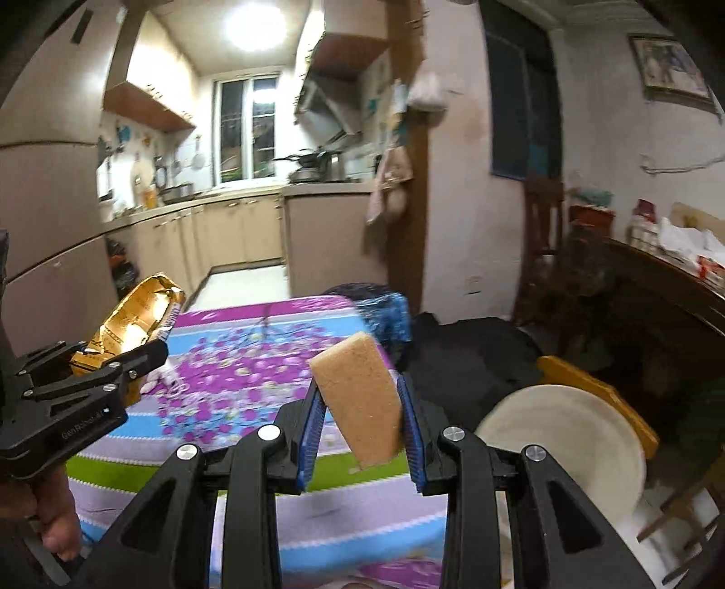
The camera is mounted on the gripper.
estimated depth of the tan sponge block = 0.104 m
distance the yellow bread wrapper at (147, 313) to the tan sponge block at (353, 379) = 0.153 m
the tan sponge block width = 0.027 m
